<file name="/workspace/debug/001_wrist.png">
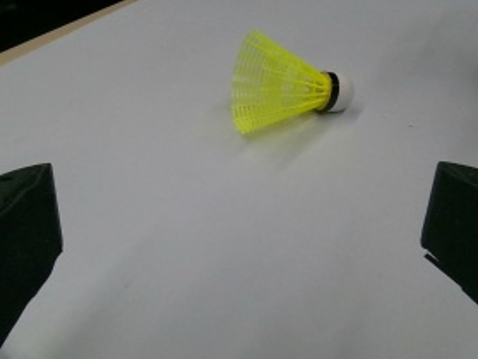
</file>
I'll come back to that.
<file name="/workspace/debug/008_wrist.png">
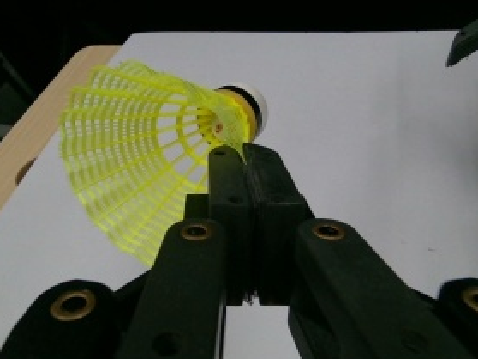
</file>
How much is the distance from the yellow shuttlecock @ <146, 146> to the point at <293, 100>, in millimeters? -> 258
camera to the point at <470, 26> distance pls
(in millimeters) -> 259
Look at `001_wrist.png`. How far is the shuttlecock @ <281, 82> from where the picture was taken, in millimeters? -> 244
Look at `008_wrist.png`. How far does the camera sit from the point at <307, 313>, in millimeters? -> 76
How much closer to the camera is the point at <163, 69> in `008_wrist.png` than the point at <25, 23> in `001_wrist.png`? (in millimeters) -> 659
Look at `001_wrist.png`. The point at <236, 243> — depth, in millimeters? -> 186
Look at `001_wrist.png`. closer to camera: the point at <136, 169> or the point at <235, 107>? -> point at <136, 169>
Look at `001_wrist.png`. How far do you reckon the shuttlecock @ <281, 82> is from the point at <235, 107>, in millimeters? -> 42
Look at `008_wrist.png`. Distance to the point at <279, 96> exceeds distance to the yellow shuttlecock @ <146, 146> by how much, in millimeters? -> 233
